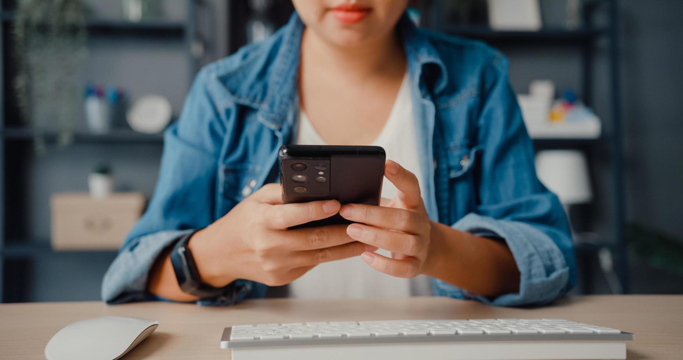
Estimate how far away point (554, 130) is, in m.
2.168
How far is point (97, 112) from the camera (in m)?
2.152
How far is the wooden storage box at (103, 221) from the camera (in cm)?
199.9
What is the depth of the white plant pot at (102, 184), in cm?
210.7
